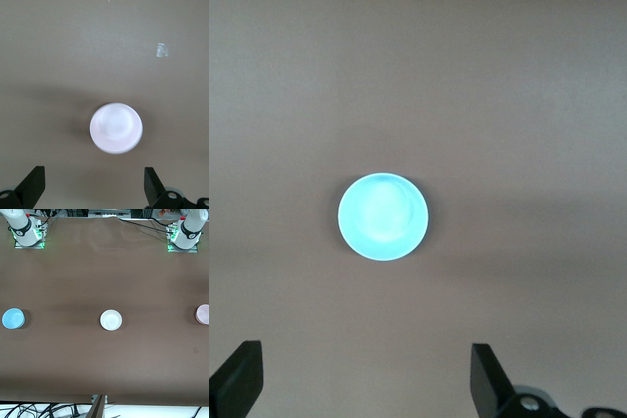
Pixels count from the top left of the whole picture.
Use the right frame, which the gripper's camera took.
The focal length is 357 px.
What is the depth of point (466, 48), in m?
0.462
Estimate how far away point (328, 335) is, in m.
0.570
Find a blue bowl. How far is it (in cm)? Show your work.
Location: (383, 217)
Endpoints: (337, 217), (429, 217)
Apparent size = 429 − 337 = 92 px
Physical size ≈ 12.3 cm
Depth = focal length × physical size / apparent size = 357 × 12.3 / 92 = 47.7 cm
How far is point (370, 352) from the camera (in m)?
0.578
